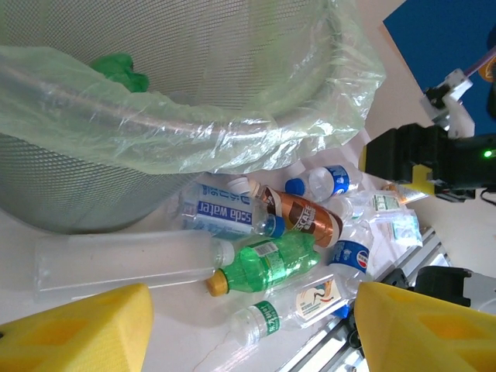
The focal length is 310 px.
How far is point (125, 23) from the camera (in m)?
0.333
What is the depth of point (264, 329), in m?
0.357
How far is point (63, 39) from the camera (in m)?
0.334
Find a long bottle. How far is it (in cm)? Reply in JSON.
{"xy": [76, 265], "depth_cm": 28.5}
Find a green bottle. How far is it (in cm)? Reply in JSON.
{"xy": [262, 265], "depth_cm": 37.7}
